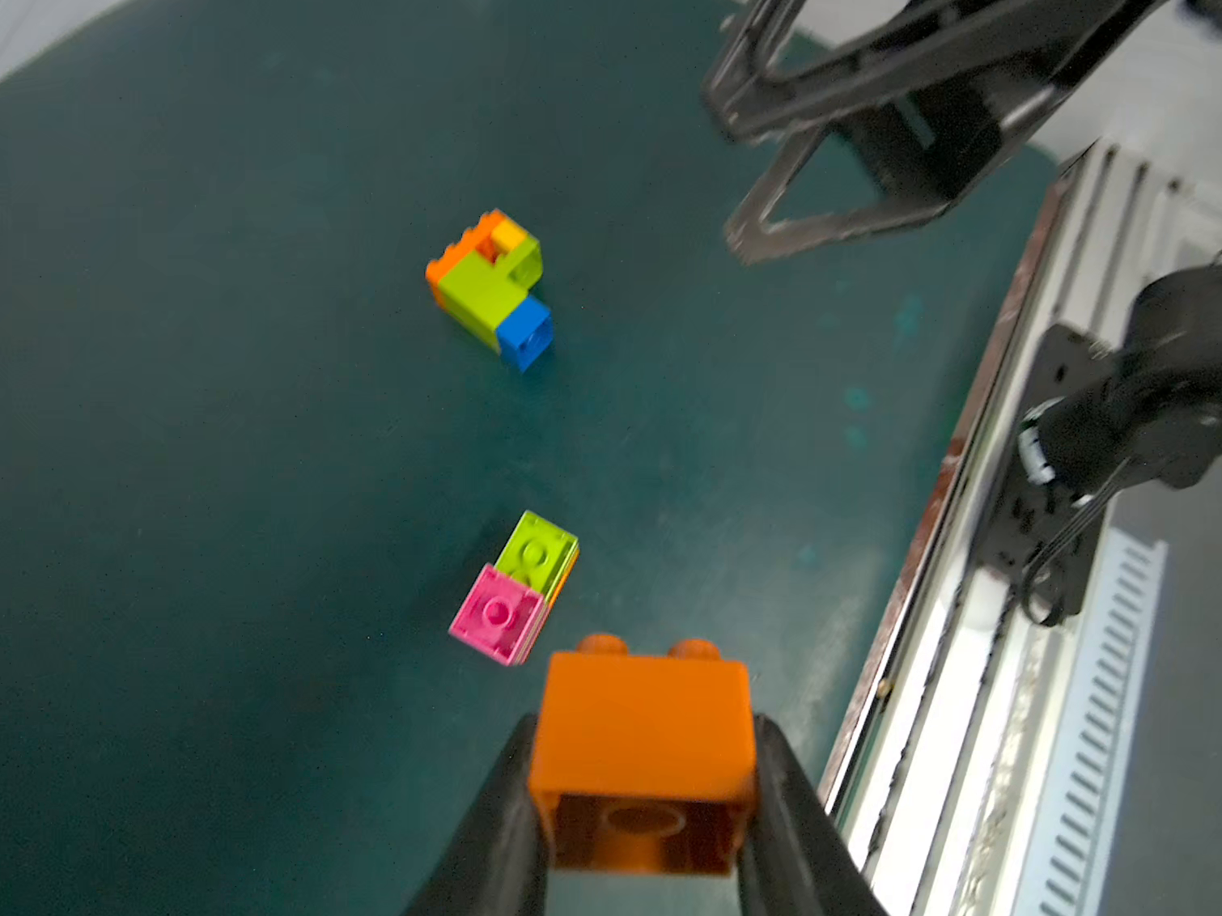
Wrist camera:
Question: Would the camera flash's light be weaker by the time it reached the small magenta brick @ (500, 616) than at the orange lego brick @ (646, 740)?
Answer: Yes

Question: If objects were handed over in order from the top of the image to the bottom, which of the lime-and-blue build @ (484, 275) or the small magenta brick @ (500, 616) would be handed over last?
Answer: The small magenta brick

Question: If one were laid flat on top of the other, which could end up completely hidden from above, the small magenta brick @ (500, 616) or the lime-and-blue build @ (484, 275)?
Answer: The small magenta brick

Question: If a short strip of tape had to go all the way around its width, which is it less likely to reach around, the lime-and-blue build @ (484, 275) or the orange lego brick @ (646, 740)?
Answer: The lime-and-blue build

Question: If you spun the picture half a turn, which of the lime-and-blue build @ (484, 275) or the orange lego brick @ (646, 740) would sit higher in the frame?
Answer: The orange lego brick

